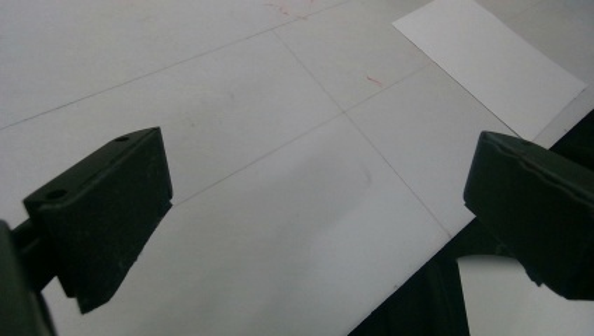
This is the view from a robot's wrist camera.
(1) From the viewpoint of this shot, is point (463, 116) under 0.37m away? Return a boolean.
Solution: True
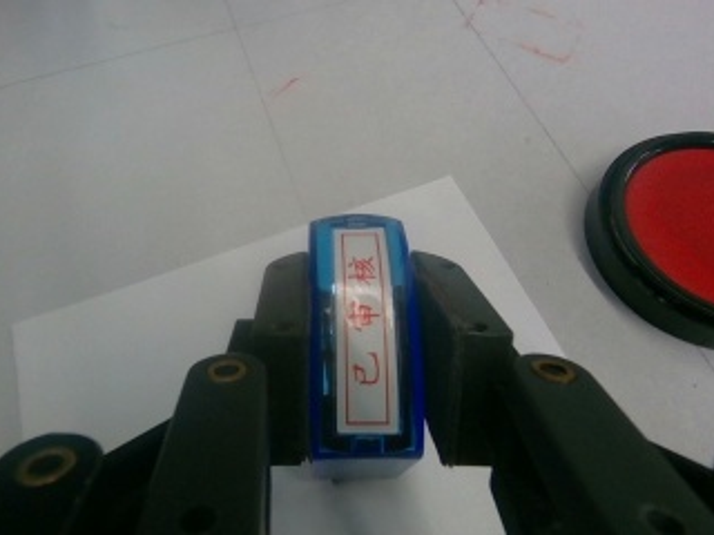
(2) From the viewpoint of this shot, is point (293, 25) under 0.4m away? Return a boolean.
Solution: True
